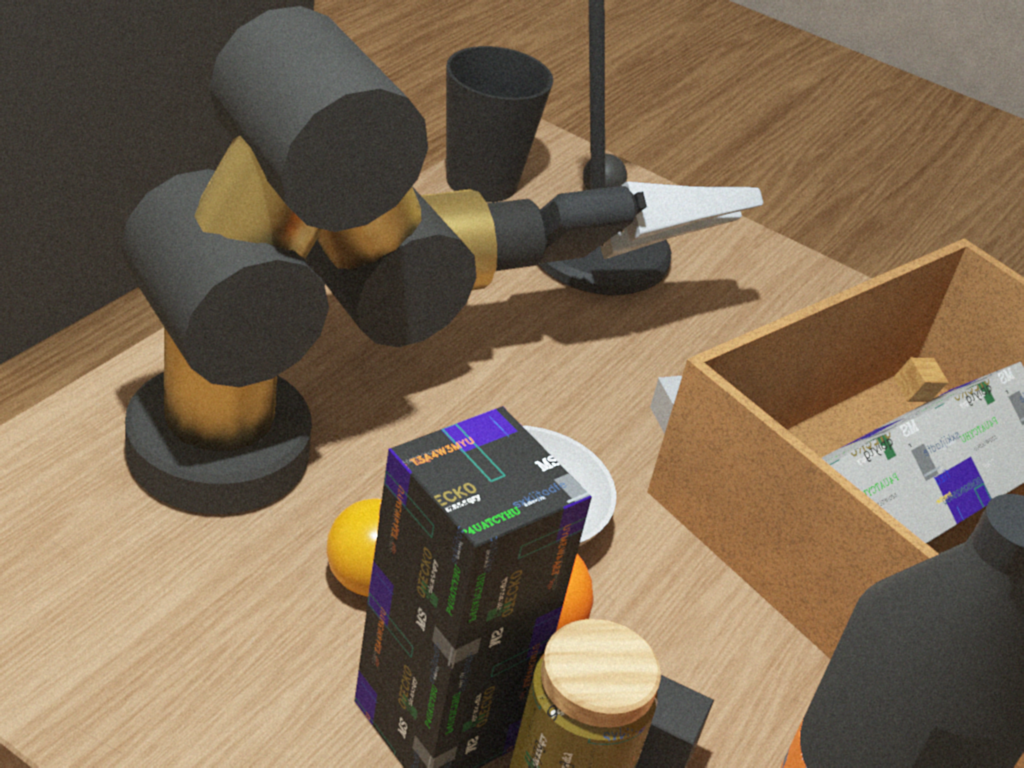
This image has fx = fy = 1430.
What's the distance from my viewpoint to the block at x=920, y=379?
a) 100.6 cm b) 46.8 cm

a

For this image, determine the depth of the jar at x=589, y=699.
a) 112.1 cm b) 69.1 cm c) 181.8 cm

b

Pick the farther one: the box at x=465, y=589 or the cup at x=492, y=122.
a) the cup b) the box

a

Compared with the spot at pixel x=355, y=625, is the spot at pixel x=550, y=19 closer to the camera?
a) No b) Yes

a

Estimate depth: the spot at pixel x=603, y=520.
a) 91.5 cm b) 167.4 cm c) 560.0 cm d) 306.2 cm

a

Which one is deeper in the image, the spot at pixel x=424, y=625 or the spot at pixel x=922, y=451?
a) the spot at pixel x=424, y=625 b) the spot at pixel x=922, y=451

b

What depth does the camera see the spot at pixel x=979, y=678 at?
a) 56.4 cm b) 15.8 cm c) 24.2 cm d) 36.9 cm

a

